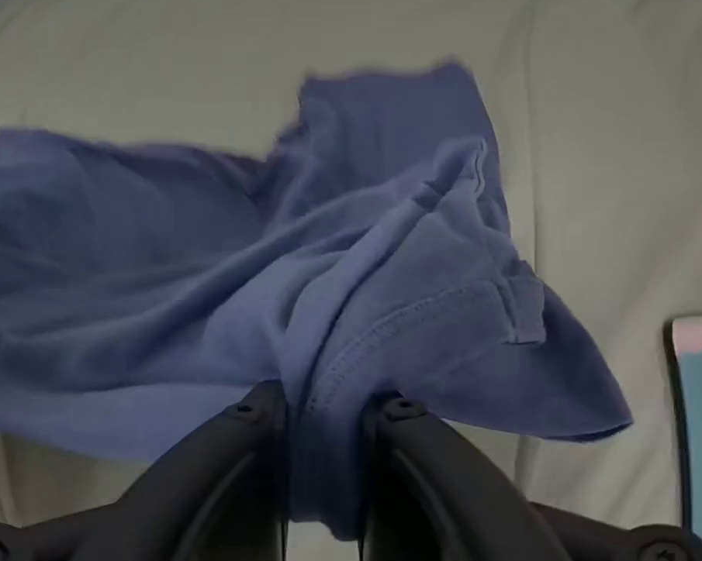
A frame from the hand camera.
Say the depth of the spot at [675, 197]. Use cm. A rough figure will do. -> 30
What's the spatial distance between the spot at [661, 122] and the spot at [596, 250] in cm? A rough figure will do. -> 18
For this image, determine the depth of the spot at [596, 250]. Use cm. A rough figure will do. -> 29
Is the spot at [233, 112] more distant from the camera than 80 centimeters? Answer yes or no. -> no
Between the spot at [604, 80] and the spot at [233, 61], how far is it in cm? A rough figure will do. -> 41
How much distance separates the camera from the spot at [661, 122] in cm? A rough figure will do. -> 34
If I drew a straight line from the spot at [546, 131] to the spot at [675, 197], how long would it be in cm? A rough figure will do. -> 13
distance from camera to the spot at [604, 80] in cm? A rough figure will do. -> 37
